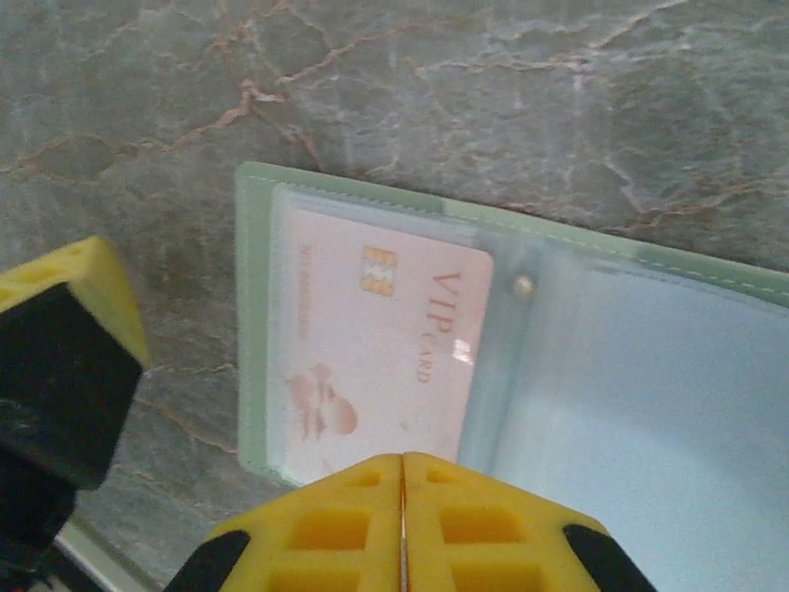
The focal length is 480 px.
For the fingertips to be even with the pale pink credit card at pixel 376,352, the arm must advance 0.047 m.
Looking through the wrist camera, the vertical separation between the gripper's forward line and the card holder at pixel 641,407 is 0.003 m up.
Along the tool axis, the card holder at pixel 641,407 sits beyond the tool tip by 0.016 m.
